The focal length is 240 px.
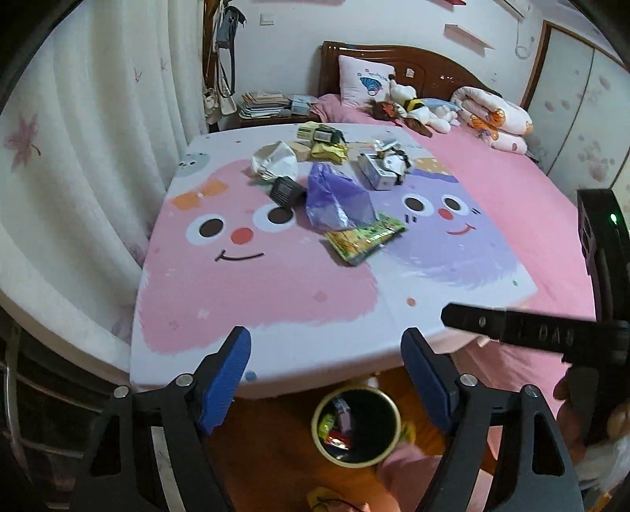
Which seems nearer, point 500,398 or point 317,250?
point 500,398

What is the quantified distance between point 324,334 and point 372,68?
159.2 cm

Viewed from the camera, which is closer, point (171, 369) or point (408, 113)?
point (171, 369)

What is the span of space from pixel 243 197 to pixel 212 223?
0.076 m

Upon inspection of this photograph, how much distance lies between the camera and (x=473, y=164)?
3.147 feet

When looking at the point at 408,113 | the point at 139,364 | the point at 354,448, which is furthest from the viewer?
the point at 408,113

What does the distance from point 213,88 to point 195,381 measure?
1.407 metres

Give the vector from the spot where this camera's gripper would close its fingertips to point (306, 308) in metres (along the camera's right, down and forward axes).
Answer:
(-0.019, 0.011, 0.147)

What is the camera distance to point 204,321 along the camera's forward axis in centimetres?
25.5

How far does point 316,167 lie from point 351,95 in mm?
1158

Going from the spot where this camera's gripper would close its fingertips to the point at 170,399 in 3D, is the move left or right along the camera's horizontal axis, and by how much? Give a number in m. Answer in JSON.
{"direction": "left", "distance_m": 0.052}

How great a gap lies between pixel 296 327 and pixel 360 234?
6.07 inches

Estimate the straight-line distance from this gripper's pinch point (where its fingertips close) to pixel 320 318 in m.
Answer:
0.143

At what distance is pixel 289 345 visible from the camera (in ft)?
0.821

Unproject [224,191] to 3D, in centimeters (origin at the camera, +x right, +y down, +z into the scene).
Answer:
(-18.0, -13.9, 40.0)

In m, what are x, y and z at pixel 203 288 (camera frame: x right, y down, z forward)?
(-0.152, 0.026, 0.281)

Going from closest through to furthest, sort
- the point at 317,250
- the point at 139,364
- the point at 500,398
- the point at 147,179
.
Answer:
the point at 500,398
the point at 139,364
the point at 317,250
the point at 147,179

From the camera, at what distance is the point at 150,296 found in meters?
0.263

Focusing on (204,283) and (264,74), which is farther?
(264,74)

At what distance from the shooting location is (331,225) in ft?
1.114

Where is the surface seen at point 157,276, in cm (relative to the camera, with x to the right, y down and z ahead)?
(-23.3, 1.1, 28.3)

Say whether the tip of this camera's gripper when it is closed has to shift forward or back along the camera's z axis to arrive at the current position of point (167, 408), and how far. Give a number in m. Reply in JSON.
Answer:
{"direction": "back", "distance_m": 0.073}

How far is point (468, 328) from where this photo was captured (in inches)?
5.30

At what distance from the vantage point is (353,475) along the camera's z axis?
58.7 centimetres

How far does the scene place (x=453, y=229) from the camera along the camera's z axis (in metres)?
0.387

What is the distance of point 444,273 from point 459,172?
78.2 centimetres

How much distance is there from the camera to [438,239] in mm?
368
